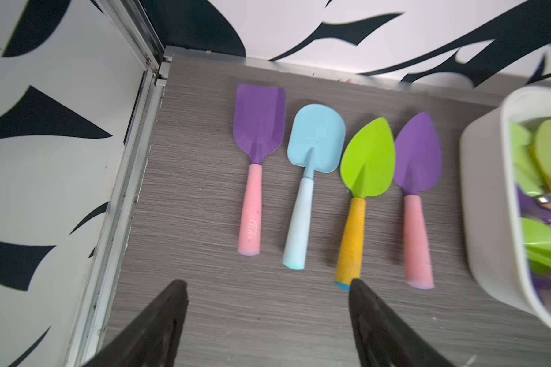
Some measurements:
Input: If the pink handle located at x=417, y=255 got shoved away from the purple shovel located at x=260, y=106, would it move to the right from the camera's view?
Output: Yes.
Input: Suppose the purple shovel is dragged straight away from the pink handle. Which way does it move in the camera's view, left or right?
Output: Left.
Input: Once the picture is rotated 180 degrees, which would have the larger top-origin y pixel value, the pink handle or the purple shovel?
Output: The purple shovel.
